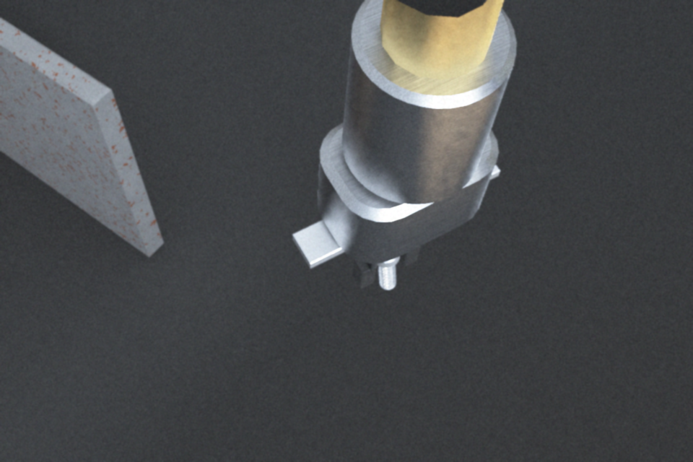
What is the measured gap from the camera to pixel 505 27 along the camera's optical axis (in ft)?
1.152

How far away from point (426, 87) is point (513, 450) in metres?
1.145

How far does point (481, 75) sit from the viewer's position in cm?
34.1

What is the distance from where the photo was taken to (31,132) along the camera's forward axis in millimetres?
1502

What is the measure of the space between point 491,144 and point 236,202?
124.2cm

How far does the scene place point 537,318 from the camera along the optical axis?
151.1 centimetres

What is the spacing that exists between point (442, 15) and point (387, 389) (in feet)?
3.943

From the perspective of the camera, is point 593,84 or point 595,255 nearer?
point 595,255

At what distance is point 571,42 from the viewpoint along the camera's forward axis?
1.824 m

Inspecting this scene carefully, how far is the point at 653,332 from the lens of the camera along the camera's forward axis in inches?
58.86

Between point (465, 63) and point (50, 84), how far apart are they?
106.3cm

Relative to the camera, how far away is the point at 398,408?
4.704 ft

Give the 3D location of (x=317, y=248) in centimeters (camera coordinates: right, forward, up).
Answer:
(-1.4, 45.0, -0.8)

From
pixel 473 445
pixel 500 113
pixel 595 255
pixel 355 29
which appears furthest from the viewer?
pixel 500 113

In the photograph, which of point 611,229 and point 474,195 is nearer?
point 474,195

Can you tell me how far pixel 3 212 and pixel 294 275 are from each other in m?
0.521

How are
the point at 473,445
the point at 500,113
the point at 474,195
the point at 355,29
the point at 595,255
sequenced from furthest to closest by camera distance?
1. the point at 500,113
2. the point at 595,255
3. the point at 473,445
4. the point at 474,195
5. the point at 355,29

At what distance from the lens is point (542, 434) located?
140.8cm

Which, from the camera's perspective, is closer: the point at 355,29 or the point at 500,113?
the point at 355,29

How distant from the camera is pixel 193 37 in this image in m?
1.844

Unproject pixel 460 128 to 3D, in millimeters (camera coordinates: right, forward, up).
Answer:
(43, 353, 38)

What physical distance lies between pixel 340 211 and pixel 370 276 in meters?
0.106

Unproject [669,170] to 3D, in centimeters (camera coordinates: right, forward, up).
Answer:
(56.7, 166.0, 10.6)
